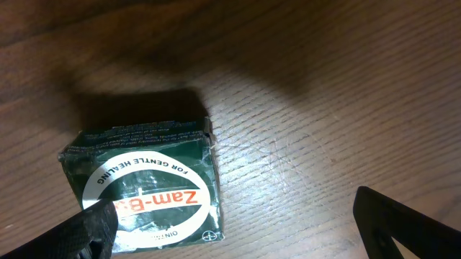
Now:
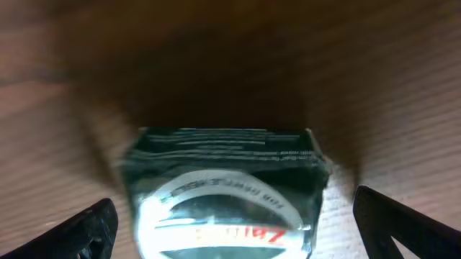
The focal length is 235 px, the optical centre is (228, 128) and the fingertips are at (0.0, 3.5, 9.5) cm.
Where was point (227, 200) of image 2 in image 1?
[147, 174]
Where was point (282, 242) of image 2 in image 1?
[196, 199]
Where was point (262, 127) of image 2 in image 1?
[171, 119]
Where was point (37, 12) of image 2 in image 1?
out of view
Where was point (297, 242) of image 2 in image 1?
[207, 198]
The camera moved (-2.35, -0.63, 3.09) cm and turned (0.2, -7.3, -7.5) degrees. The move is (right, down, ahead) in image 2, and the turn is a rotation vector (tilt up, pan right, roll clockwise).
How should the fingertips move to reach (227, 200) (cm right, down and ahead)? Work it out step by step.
Same point in image 1: (147, 174)
Lens distortion: small
Without the rotation = (147, 174) rotated by (-0.2, 7.3, 7.5) degrees = (174, 165)
Disparity in x = 174 - 227 = -53 px
Pixels from centre = 174 - 228 = -54 px
Depth = (focal length × move right - pixels from centre × move ahead) / disparity = (235 × (-2.35) - (-54) × 3.09) / (-53) = (-552.25 - (-166.86)) / (-53) = -385.39 / (-53) = 7.3 cm
Right of the camera = (x - centre x) × depth / focal length = (227 - 228) × 7.3 / 235 = 0.0 cm
Down from the camera = (y - centre y) × depth / focal length = (200 - 128) × 7.3 / 235 = 2.2 cm
Offset = (right, down, depth) - fingertips = (0.0, 2.2, 7.3) - (0.0, 3.5, 9.5) = (0.0, -1.3, -2.2) cm
Between the fingers? no
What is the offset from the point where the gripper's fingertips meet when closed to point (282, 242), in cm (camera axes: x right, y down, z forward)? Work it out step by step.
Same point in image 1: (196, 199)
Lens distortion: small
Without the rotation = (196, 199) rotated by (-0.2, 7.3, 7.5) degrees = (217, 196)
Disparity in x = 217 - 282 = -65 px
Pixels from centre = 217 - 228 = -11 px
Depth = (focal length × move right - pixels from centre × move ahead) / disparity = (235 × (-2.35) - (-11) × 3.09) / (-65) = (-552.25 - (-33.99)) / (-65) = -518.26 / (-65) = 8.0 cm
Right of the camera = (x - centre x) × depth / focal length = (282 - 228) × 8.0 / 235 = 1.8 cm
Down from the camera = (y - centre y) × depth / focal length = (242 - 128) × 8.0 / 235 = 3.9 cm
Offset = (right, down, depth) - fingertips = (1.8, 3.9, 8.0) - (0.0, 3.5, 9.5) = (1.8, 0.4, -1.5) cm
Between the fingers? yes
